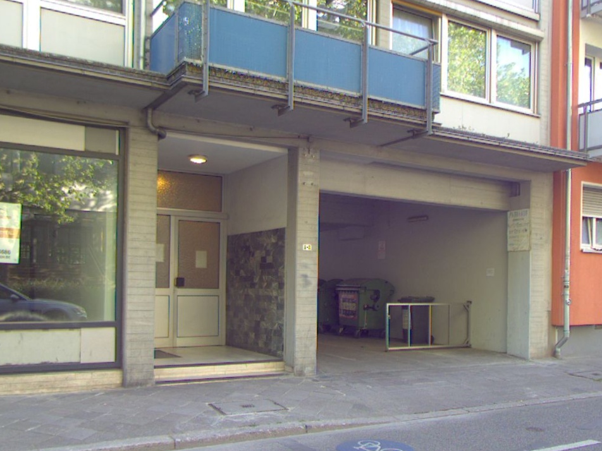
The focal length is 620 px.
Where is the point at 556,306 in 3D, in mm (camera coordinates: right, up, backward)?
(5034, -1548, -12256)

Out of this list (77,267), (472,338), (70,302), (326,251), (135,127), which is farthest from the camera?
(326,251)

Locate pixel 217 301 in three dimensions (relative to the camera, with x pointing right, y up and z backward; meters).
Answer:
(-1.55, -1.35, -11.39)

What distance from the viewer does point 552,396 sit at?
8.63 m

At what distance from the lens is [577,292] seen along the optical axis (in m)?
12.7

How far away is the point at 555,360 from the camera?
37.5 feet

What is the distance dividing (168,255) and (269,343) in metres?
2.57

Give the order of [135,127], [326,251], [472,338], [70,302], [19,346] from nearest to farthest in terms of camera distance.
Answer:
[19,346], [135,127], [70,302], [472,338], [326,251]

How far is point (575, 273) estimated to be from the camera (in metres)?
12.6

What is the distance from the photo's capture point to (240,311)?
11281 mm

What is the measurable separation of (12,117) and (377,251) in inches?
414

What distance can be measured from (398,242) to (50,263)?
26.8 ft

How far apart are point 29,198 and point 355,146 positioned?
722 cm

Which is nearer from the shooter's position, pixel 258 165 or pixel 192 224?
pixel 258 165

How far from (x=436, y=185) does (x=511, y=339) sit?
11.1ft

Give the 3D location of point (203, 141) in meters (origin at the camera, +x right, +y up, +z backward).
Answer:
(-1.44, 1.18, -9.35)

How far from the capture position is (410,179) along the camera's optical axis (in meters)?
11.4

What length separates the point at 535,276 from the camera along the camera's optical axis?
40.3ft

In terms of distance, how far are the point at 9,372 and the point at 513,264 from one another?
30.4ft

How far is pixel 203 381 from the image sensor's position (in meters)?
8.39

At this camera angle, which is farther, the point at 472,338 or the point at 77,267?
the point at 472,338

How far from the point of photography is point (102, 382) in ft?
25.9

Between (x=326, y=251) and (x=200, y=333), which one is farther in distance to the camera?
(x=326, y=251)
